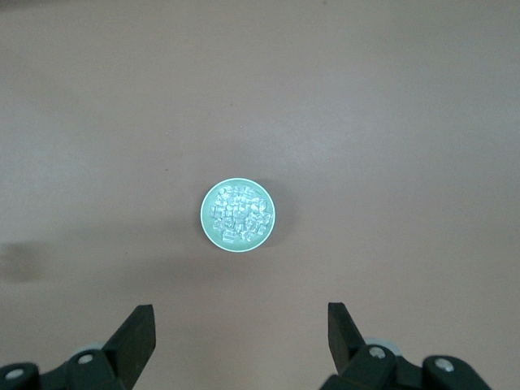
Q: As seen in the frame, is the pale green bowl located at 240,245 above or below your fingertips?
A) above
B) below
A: A
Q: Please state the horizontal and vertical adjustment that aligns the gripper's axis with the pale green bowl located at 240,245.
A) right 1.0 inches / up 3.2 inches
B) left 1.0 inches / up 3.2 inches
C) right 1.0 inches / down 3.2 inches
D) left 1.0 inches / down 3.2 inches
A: D
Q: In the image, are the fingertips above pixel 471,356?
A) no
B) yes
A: B
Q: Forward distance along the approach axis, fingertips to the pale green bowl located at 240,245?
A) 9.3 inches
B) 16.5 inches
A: B
